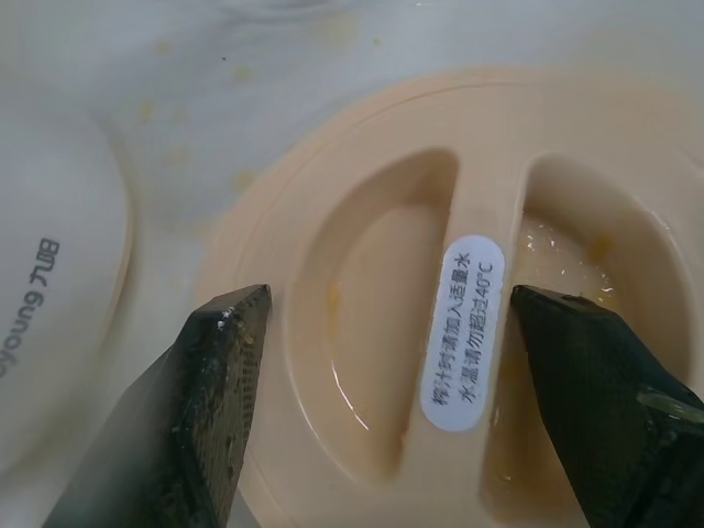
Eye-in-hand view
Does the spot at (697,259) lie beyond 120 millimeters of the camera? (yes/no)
No
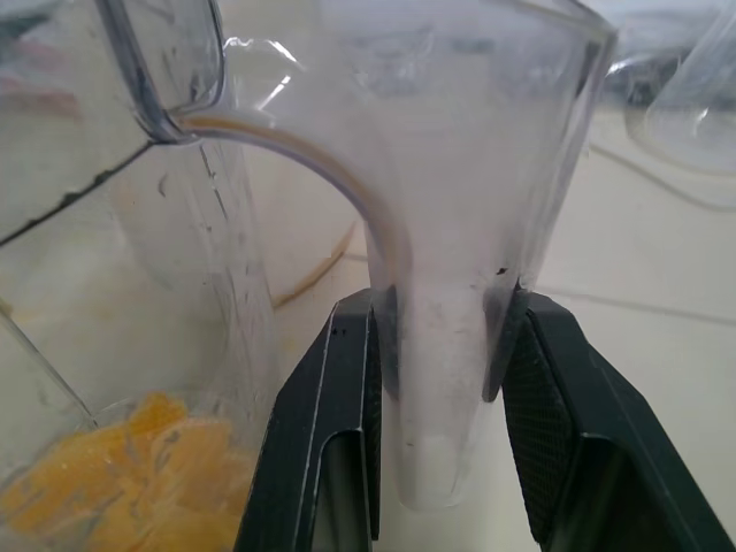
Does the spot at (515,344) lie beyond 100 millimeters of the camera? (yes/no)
No
